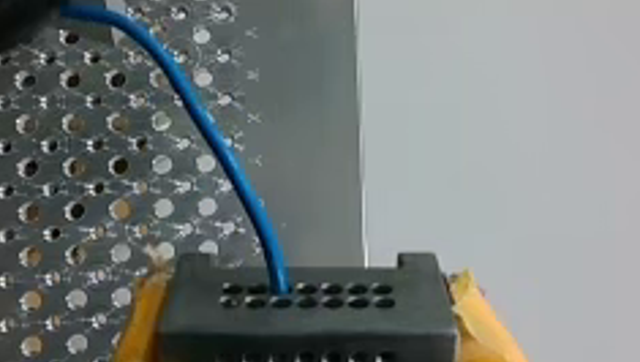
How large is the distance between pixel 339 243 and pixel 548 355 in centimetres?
11.8

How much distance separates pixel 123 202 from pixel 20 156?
0.050m

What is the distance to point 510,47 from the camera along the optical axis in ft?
1.314

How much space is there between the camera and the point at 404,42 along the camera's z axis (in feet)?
1.293

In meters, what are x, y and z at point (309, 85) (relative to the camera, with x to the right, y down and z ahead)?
(-0.005, -0.045, 0.383)

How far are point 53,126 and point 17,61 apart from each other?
33mm

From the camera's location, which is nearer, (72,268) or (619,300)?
(72,268)

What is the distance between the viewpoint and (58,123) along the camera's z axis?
36.9 cm

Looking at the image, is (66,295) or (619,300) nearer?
(66,295)

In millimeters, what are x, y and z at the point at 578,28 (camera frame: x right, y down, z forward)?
(125, -74, 405)

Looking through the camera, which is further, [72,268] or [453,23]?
[453,23]

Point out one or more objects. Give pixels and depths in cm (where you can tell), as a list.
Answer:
- perforated metal table (64, 251): 36.6 cm
- thin blue cable (230, 161)

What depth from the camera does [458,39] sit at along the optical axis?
1.304 ft

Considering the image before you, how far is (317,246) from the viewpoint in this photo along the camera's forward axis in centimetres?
37.9

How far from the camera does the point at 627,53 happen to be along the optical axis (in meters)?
0.407

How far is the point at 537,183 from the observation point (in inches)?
15.77

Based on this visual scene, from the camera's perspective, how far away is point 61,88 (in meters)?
0.370

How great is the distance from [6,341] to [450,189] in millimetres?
216
